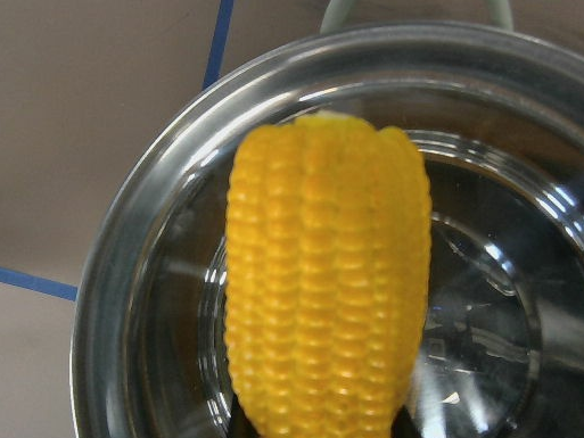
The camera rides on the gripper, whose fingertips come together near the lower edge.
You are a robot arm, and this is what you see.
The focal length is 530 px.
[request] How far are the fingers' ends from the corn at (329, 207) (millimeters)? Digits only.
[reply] 77
